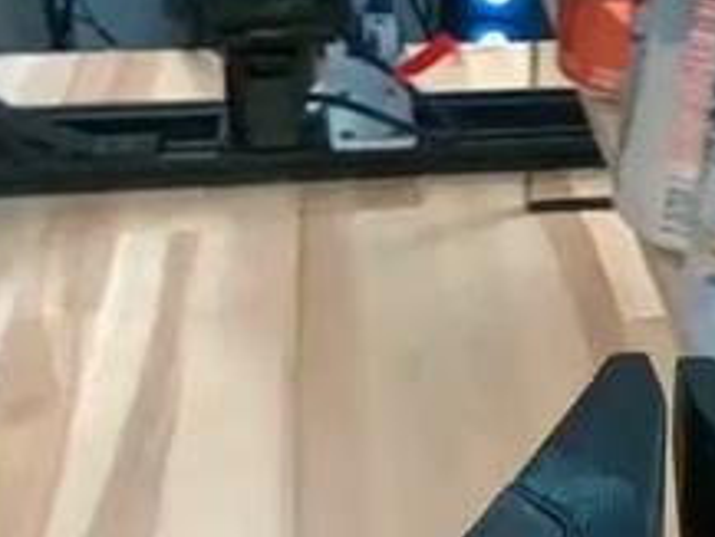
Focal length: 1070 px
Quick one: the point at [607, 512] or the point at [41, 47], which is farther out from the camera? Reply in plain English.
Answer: It would be the point at [41, 47].
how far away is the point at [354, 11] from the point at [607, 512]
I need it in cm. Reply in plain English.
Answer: Roughly 63.5 centimetres.
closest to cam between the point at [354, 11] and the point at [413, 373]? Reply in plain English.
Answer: The point at [413, 373], by the look of it.
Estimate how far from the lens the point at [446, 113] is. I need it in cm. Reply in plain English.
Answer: Depth: 69.5 centimetres.
